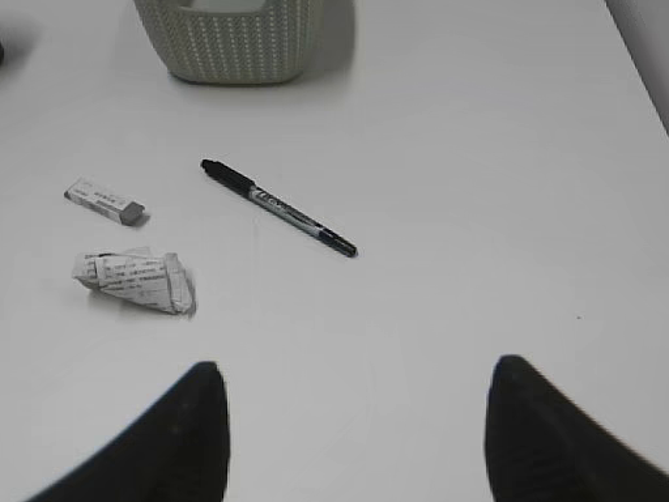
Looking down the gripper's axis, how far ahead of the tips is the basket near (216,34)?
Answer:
42.2cm
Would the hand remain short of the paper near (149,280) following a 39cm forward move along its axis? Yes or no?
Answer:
no
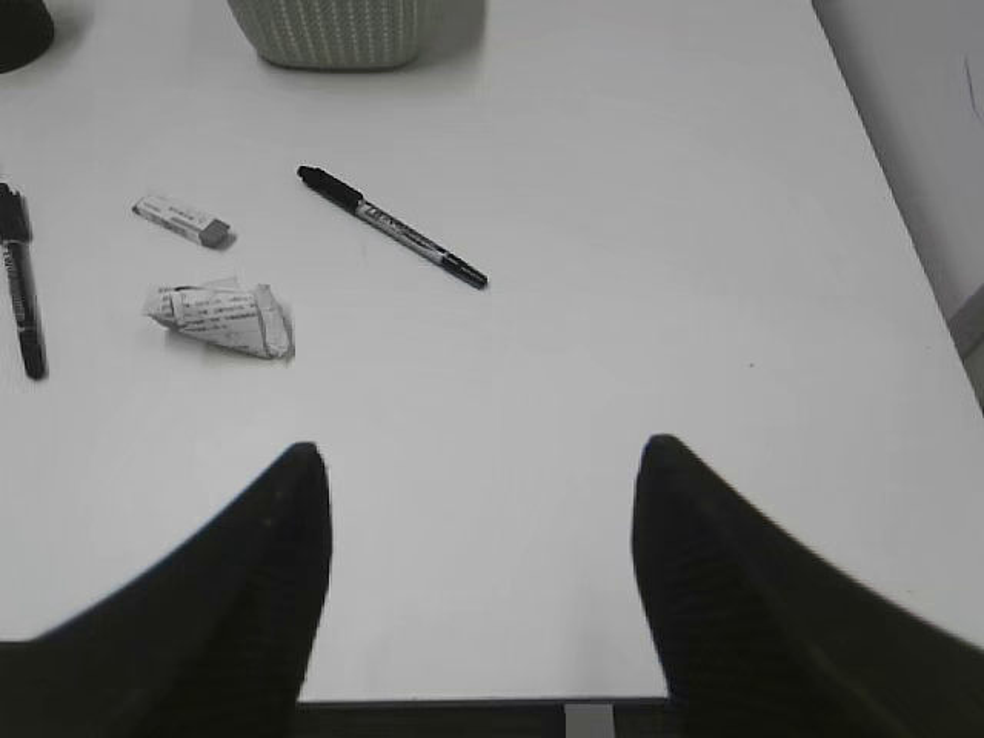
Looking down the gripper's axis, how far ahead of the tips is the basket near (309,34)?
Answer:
42.3cm
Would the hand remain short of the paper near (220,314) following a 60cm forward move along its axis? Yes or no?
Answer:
no
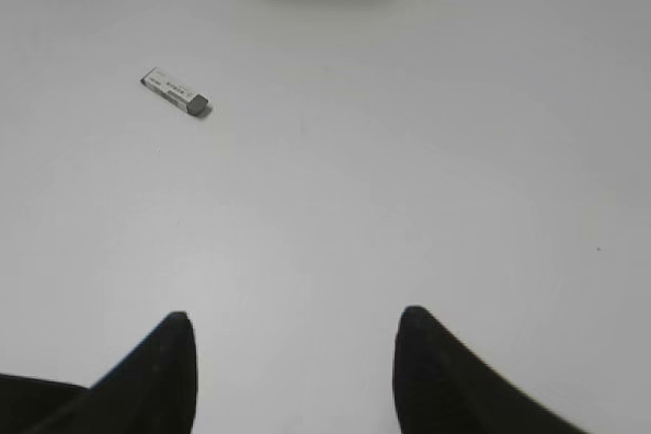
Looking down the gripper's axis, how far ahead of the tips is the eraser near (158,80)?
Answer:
34.0cm
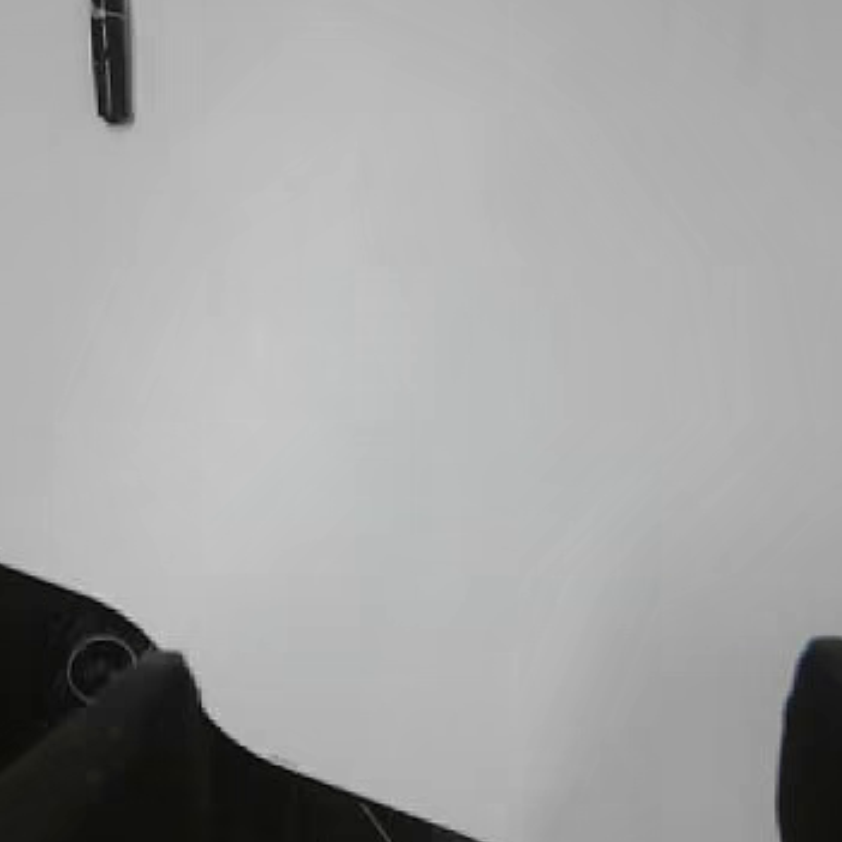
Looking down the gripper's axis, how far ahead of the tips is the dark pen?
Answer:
24.3cm
